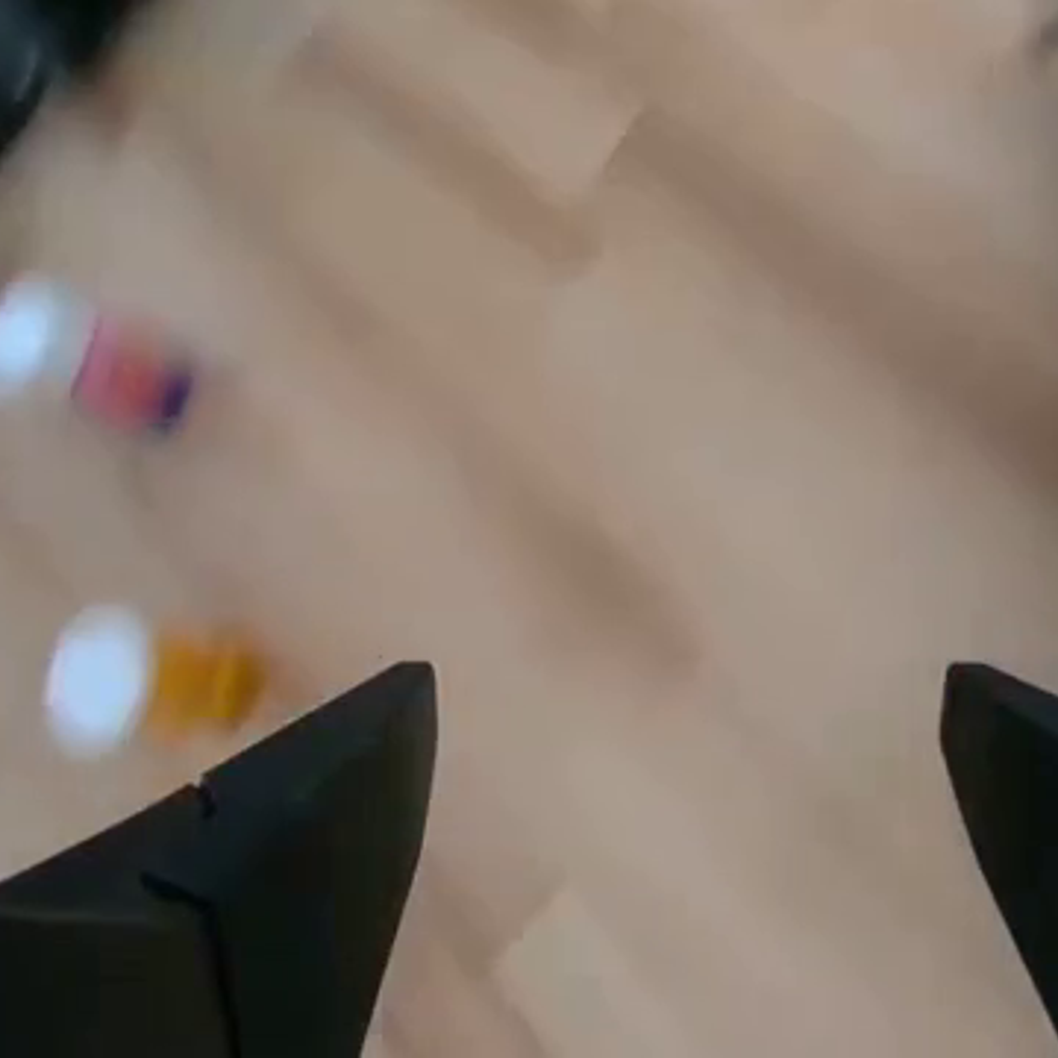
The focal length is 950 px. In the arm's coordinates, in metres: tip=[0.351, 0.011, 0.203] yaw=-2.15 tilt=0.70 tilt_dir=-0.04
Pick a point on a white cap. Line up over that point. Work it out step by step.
White cap: pixel (98, 689)
Spot straight below the gripper: (907, 734)
Offset right in the image ≈ -0.266 m
Offset up in the image ≈ 0.015 m
Image right, in the arm's axes = (cos(yaw), sin(yaw)) = (cos(-2.15), sin(-2.15)) = (-0.547, -0.837)
Image up, in the arm's axes = (-sin(yaw), cos(yaw)) = (0.837, -0.547)
Move = offset right × image right + offset up × image up = -0.266 × (-0.547, -0.837) + 0.015 × (0.837, -0.547) = (0.158, 0.214) m
Target = tip + move = (0.351, 0.011) + (0.158, 0.214) = (0.509, 0.225) m
Distance to move = √(0.158² + 0.214²) = 0.266 m
Lined up already (within 0.02 m)? 0.266 ≥ 0.02, so no
